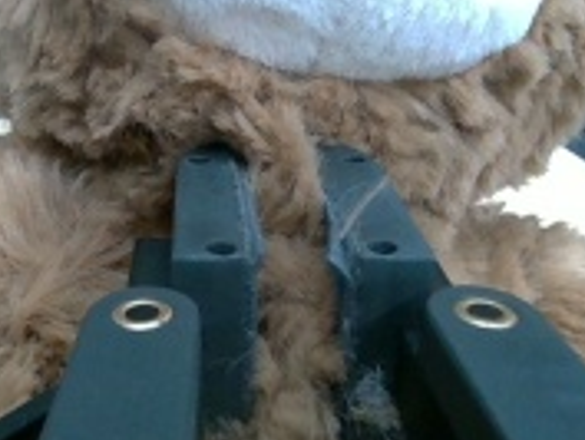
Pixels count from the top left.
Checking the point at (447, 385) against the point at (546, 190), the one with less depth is the point at (447, 385).
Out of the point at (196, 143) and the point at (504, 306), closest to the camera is the point at (504, 306).
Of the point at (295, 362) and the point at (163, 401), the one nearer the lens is the point at (163, 401).
